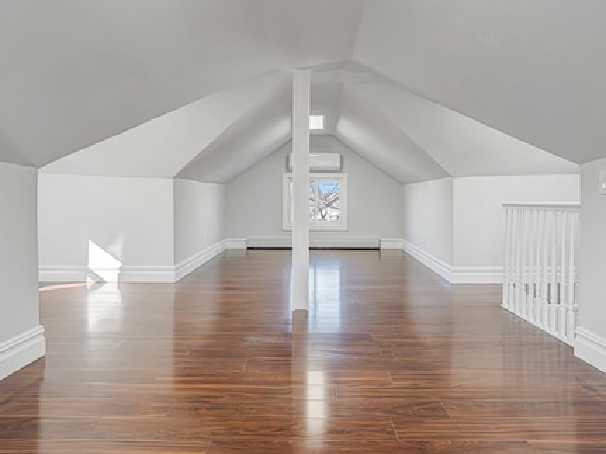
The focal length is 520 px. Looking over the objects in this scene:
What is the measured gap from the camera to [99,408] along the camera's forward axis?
2.63 meters

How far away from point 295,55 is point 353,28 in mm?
772

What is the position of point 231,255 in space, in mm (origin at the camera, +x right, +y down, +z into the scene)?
(-1278, 496, 9336)

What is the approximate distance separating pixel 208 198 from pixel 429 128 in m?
4.21

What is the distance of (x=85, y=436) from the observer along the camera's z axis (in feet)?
7.65

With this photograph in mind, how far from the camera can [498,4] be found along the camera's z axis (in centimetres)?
226

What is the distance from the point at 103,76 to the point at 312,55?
1.99 meters

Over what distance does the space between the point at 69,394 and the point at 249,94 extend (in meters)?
3.45

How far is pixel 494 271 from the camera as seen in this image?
6154mm

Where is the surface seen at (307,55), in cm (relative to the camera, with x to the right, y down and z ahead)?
(4, -145, 430)

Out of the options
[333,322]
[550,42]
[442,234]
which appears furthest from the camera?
[442,234]

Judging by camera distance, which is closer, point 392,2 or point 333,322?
point 392,2

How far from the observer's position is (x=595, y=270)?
3181 millimetres

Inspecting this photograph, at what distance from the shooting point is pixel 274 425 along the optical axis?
7.89 ft

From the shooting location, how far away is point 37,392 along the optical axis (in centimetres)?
285

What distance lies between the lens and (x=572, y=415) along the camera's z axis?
8.13 ft

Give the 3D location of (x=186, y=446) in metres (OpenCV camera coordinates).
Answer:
(-0.49, 0.92, 2.23)

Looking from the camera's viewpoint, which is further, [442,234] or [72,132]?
[442,234]

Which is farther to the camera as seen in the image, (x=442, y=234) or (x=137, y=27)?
(x=442, y=234)

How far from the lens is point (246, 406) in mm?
2617

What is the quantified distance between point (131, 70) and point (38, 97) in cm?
56

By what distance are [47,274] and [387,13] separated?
5.06 meters

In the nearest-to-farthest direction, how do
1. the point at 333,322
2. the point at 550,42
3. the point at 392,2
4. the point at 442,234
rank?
the point at 550,42, the point at 392,2, the point at 333,322, the point at 442,234
